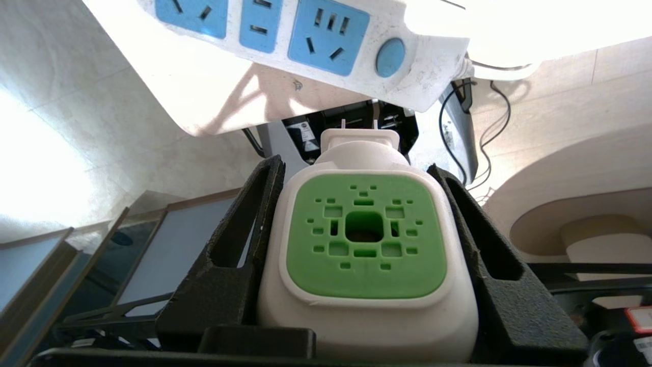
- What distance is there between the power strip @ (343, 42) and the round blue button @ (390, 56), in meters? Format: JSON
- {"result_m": 0.027}
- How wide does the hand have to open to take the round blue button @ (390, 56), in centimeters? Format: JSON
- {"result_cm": 1.5}
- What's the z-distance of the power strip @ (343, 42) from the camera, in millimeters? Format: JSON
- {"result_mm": 172}
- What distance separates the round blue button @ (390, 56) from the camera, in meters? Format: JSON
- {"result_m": 0.178}
